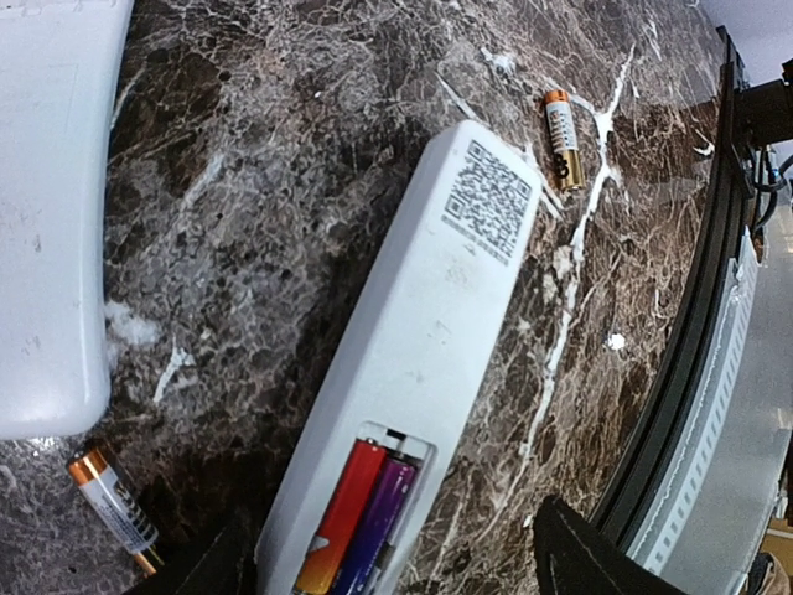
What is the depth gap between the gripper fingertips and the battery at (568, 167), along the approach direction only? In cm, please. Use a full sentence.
Only counting the approach direction, the battery at (568, 167) is forward of the fingertip plane by 9.7 centimetres.
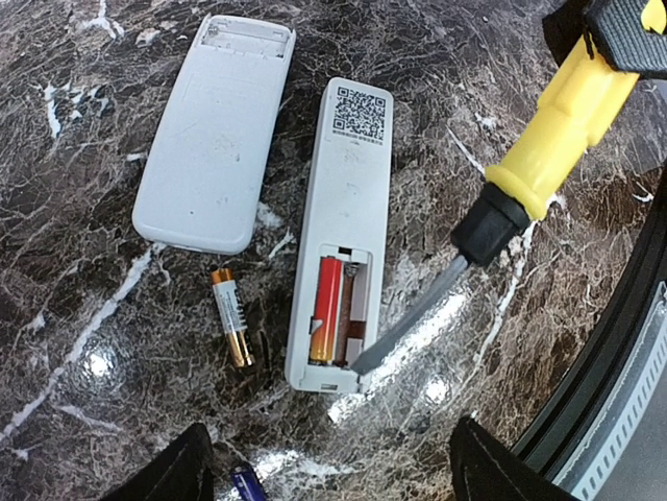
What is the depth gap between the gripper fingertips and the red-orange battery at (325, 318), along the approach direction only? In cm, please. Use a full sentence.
Only counting the approach direction, the red-orange battery at (325, 318) is forward of the fingertip plane by 5.8 centimetres.
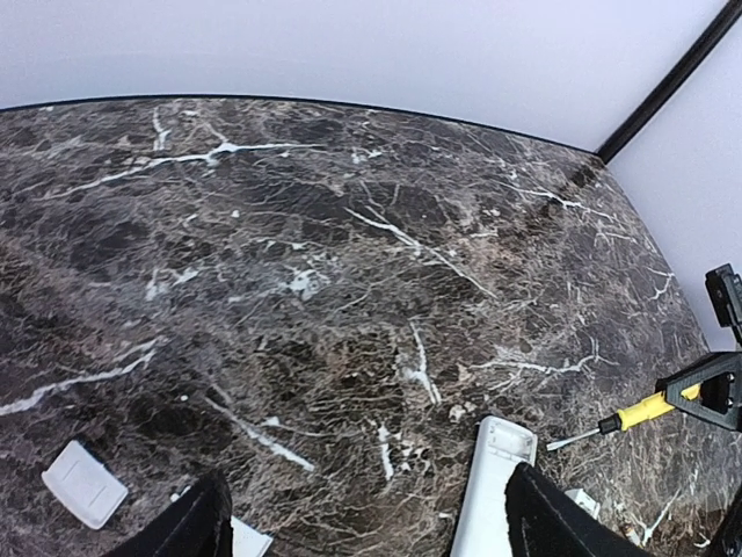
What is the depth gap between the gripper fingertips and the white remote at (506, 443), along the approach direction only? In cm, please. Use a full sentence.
Only counting the approach direction, the white remote at (506, 443) is forward of the fingertip plane by 14.2 centimetres.
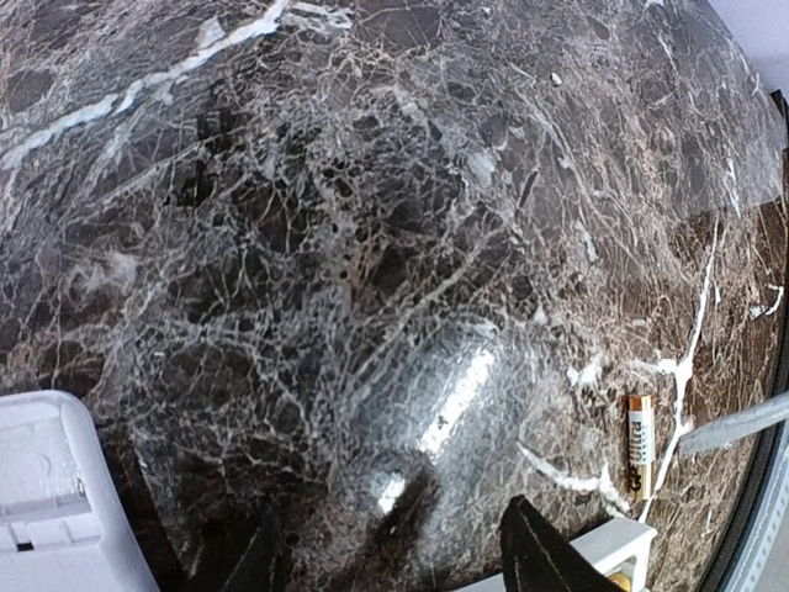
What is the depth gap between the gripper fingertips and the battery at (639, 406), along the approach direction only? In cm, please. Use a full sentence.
Only counting the approach direction, the battery at (639, 406) is forward of the fingertip plane by 4.3 centimetres.
